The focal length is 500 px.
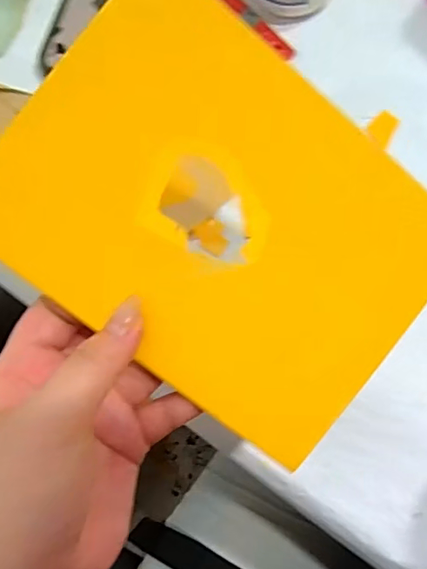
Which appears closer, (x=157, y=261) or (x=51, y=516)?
(x=51, y=516)

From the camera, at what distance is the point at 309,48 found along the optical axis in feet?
1.312

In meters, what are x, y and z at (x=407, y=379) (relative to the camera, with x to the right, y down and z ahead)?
(0.135, 0.067, 0.329)

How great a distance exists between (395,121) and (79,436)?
317 mm

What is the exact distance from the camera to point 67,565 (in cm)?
19.9

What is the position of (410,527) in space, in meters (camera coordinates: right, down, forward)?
(0.132, 0.163, 0.304)

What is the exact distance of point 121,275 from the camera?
0.231 metres

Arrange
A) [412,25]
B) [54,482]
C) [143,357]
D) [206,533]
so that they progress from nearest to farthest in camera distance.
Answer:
[54,482] < [143,357] < [412,25] < [206,533]

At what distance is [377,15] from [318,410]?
0.320 metres

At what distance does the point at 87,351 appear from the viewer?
212mm

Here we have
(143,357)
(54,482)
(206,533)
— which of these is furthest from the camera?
(206,533)

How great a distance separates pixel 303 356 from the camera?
23.7cm

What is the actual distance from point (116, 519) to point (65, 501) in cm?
4.3

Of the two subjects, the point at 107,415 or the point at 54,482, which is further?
the point at 107,415

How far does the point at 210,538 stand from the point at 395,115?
0.393m

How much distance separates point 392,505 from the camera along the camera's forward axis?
0.310 m

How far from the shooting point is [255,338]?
237 mm

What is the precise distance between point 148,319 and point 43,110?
0.097m

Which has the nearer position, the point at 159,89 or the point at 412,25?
the point at 159,89

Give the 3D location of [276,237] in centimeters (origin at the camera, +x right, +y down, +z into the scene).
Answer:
(3.0, -2.1, 23.6)

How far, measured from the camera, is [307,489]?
1.042 feet

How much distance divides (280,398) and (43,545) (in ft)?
0.390

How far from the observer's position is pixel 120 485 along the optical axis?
0.772 ft
